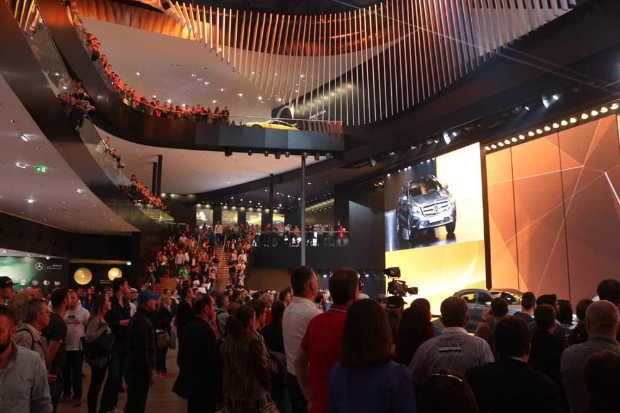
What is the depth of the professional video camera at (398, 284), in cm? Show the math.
Edges: (387, 288), (418, 288)
Physical size ≈ 30.5 cm
Apparent size = 418 − 387 = 31 px
Focal length ≈ 460 px
Depth = focal length × physical size / apparent size = 460 × 30.5 / 31 = 452.6 cm
